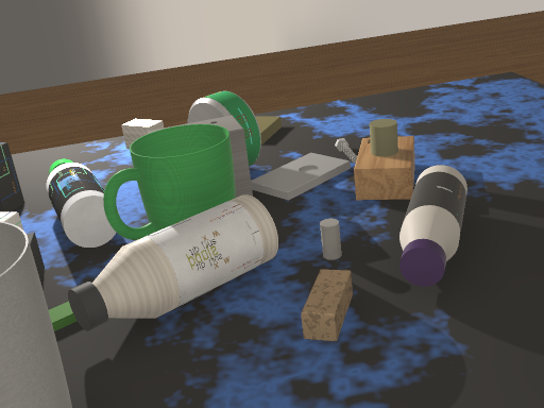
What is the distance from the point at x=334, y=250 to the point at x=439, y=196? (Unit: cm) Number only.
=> 8.9
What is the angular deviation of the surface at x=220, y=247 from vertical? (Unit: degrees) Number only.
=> 26
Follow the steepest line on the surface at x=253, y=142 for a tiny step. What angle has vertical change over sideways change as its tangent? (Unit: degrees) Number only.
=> 84
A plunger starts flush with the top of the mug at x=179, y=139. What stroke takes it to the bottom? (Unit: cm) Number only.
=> 8.3
